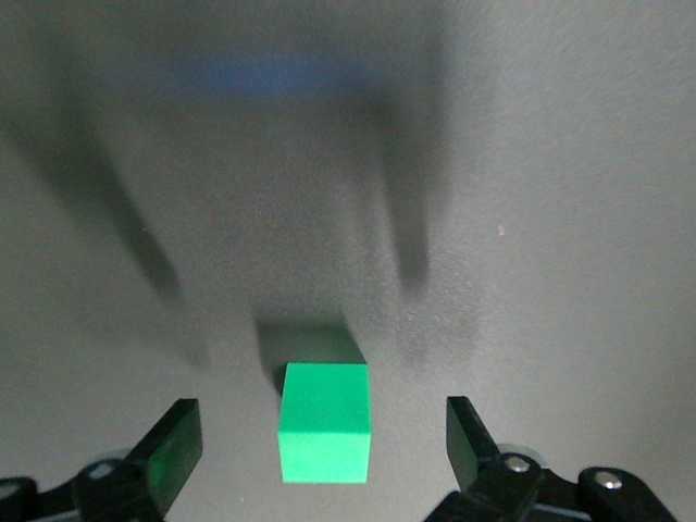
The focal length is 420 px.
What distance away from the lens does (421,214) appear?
0.453 feet

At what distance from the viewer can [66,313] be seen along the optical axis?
0.160 m

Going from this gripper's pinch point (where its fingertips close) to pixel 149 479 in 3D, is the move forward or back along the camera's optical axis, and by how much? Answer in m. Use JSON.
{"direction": "back", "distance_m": 0.050}

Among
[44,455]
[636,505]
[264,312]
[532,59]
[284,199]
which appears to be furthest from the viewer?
[44,455]

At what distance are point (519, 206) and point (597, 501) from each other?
3.33 inches

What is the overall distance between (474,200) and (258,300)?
3.35 inches

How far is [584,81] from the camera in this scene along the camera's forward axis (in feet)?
0.378

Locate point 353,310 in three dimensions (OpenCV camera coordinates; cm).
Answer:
(0.1, 1.7, 16.2)

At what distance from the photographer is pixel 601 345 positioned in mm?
174

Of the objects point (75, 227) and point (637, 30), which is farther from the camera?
point (75, 227)

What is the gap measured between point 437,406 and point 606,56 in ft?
0.493

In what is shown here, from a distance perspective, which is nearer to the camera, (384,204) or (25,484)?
(25,484)

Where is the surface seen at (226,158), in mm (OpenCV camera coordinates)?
(-37, -32, 126)

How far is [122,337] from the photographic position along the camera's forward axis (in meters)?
0.168

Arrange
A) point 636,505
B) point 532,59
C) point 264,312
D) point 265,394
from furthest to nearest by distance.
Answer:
point 265,394
point 264,312
point 532,59
point 636,505

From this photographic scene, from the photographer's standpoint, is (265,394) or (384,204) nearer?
(384,204)

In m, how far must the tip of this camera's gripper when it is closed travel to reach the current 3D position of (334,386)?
0.015

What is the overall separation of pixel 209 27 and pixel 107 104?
3.7 cm

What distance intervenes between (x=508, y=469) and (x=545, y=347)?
0.085 meters

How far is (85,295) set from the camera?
0.155 m

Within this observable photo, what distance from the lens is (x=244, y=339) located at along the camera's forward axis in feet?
0.557

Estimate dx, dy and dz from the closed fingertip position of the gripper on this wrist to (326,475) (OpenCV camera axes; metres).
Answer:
(0.000, 0.022, 0.005)

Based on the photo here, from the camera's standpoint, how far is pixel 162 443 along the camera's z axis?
122 mm

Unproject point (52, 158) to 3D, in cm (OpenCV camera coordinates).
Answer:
(-9.0, -3.2, 12.6)

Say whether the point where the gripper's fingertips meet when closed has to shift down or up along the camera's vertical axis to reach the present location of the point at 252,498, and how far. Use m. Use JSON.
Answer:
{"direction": "down", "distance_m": 0.072}

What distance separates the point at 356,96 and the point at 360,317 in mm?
82

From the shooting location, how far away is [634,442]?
0.215m
